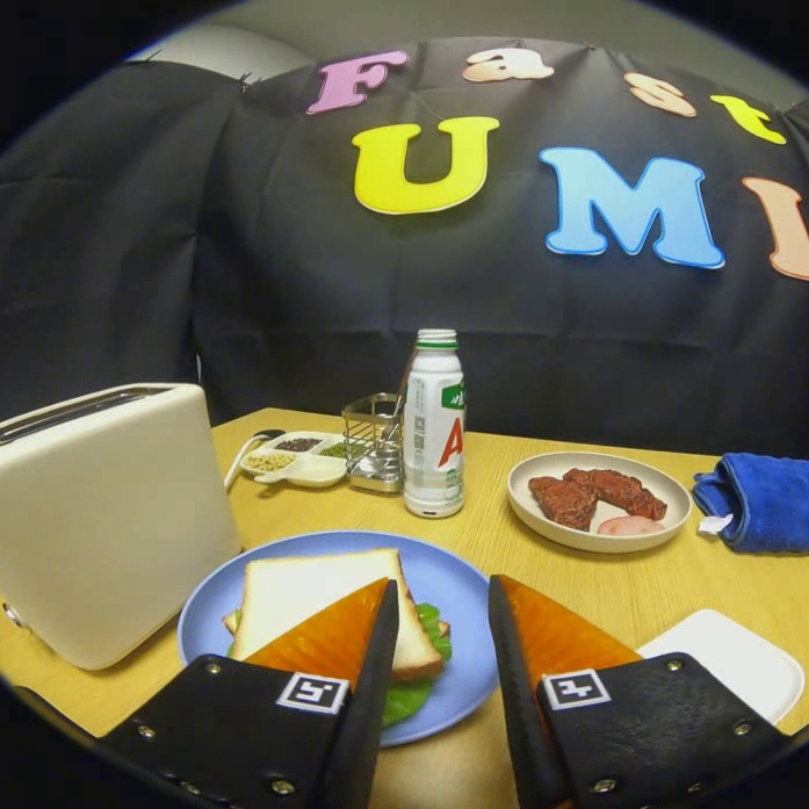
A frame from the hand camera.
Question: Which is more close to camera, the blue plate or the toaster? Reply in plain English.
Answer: Out of the blue plate and the toaster, closest to the camera is the toaster.

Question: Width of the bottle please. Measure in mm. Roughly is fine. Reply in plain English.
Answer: To fit around the bottle, the fingers should spread 56 mm.

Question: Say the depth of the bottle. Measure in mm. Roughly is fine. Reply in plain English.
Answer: The bottle has a depth from the camera of 343 mm.

